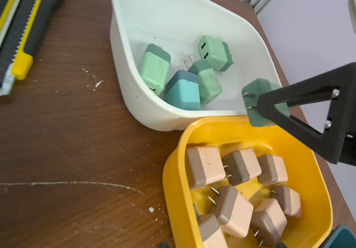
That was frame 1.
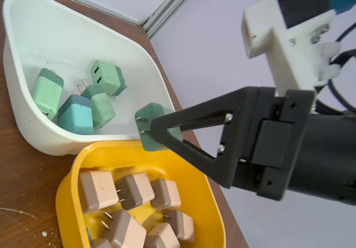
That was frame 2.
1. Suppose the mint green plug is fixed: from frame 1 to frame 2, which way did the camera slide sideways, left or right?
right
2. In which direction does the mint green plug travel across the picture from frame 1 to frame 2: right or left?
left
